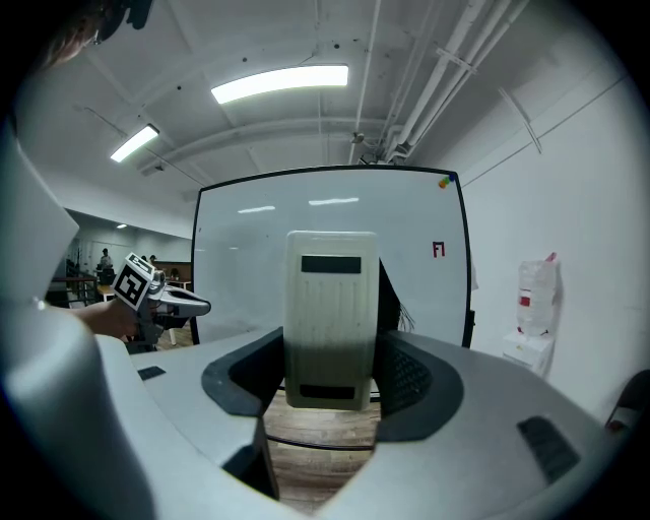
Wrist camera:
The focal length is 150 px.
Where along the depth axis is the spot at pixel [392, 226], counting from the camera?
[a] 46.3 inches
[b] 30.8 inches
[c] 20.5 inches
[c]
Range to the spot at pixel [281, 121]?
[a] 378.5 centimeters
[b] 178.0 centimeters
[b]
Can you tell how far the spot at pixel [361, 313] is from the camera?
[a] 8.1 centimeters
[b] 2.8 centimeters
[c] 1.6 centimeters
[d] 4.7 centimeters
[a]
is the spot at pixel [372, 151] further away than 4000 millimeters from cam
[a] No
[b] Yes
[a]
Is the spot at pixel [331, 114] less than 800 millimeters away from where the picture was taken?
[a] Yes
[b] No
[b]
